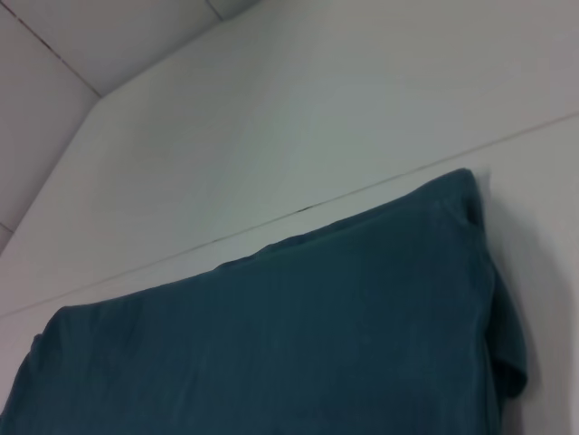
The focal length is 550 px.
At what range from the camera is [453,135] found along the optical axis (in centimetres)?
43.8

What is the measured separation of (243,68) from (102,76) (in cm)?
50.6

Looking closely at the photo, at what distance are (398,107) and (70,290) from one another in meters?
0.47

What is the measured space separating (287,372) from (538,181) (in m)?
0.21

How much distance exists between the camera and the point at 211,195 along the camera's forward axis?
629 millimetres

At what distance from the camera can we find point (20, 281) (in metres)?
0.83

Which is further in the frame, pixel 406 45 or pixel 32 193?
pixel 32 193

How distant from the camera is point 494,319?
29.9cm

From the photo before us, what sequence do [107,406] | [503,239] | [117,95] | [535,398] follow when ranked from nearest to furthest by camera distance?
[535,398], [503,239], [107,406], [117,95]

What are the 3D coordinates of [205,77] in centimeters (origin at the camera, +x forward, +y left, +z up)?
(90.0, 14.5, 23.2)

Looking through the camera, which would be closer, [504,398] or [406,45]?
[504,398]

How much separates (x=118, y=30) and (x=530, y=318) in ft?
3.32

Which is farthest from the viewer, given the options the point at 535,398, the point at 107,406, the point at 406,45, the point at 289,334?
the point at 406,45

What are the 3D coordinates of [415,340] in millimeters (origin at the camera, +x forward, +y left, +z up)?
(328, -72, -72)

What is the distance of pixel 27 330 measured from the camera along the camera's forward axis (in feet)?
2.32

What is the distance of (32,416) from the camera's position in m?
0.55

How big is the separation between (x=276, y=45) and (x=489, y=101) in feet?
1.43

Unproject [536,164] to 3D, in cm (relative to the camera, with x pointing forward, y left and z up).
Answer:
(36.9, -16.1, 3.7)

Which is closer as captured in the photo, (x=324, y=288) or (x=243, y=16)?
(x=324, y=288)

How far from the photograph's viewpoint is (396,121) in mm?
496

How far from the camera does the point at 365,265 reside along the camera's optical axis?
39.2 centimetres

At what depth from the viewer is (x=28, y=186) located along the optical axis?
1.08 metres

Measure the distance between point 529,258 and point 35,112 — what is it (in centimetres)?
105.7
